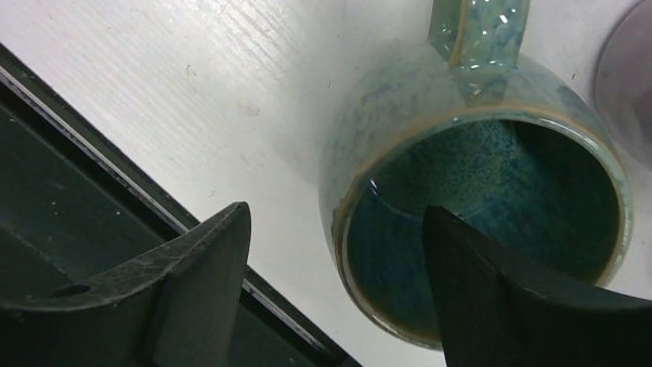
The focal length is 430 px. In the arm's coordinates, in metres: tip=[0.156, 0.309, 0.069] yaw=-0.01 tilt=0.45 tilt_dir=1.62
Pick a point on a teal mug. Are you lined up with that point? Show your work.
Teal mug: at (496, 157)
Going straight down, the gripper lands at: (335, 212)
Offset right in the image ~ 0.072 m
Offset up in the image ~ -0.001 m
Image right, in the arm's axes = (cos(yaw), sin(yaw)) = (cos(-0.01), sin(-0.01)) = (1.000, -0.010)
Image up, in the arm's axes = (-sin(yaw), cos(yaw)) = (0.010, 1.000)
Move = offset right * image right + offset up * image up = 0.072 * (1.000, -0.010) + (-0.001) * (0.010, 1.000) = (0.072, -0.002) m
New position = tip + move = (0.156, 0.309) + (0.072, -0.002) = (0.228, 0.307) m
Length of the move = sqrt(0.072**2 + (-0.002)**2) = 0.072 m
Lined up (within 0.02 m)? 0.072 >= 0.02, so no
